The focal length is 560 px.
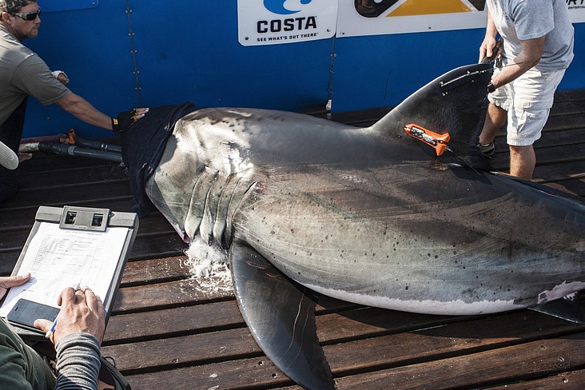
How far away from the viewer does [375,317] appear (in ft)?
11.4

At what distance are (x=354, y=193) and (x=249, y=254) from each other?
756 mm

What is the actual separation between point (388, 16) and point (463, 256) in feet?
8.95

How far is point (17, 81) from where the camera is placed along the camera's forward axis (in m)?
4.15

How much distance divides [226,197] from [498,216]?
1659 mm

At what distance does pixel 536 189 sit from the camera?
362cm

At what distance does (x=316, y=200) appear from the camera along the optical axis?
11.3ft

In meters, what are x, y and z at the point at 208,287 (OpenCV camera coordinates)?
(-0.56, 0.60, 3.64)

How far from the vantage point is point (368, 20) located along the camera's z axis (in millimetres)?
5163

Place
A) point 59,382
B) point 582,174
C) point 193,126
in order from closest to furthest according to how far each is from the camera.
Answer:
point 59,382, point 193,126, point 582,174

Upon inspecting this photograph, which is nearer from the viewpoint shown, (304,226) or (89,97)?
(304,226)

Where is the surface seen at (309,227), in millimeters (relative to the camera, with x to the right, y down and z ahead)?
(101, 195, 3410)

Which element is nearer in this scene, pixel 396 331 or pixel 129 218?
pixel 129 218

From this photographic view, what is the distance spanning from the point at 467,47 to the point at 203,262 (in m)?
3.50

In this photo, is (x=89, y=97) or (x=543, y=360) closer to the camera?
(x=543, y=360)

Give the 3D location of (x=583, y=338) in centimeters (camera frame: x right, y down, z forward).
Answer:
(169, 83, 341)

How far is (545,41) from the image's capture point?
3.97 m

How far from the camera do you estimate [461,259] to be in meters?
3.33

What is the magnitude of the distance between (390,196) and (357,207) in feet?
0.67

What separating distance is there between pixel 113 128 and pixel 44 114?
119cm

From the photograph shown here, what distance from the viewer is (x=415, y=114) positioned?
3.50 metres

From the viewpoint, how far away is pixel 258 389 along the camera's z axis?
304 centimetres

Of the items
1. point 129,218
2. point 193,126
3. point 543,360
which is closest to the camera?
point 129,218
